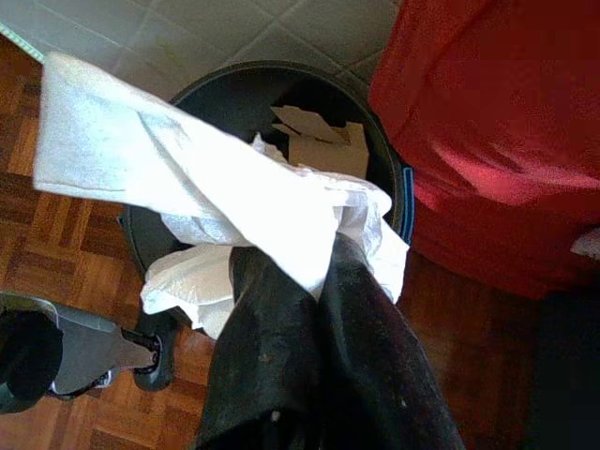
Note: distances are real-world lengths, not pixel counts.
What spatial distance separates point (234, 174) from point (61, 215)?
2.681ft

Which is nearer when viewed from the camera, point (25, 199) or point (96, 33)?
point (96, 33)

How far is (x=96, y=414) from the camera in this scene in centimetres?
67.8

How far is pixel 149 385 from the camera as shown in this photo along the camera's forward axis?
601mm

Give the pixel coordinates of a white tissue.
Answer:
[187,178]

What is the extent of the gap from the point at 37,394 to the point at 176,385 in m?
0.345

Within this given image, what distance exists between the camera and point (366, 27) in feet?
1.261

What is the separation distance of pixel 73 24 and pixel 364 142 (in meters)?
0.421

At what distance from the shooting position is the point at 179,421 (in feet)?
2.135

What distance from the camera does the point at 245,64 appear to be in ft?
1.278

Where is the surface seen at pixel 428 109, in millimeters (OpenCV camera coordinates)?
(87, -75, 249)

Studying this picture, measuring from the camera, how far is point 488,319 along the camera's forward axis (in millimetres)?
601

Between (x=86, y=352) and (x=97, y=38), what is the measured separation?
41.4 centimetres

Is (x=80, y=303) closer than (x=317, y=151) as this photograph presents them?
No

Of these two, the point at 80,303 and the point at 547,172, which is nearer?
the point at 547,172

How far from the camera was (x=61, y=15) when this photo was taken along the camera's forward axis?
0.478 metres

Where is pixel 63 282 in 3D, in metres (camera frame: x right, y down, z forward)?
(-0.458, 0.118, 0.717)

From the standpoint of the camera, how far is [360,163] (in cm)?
42.1
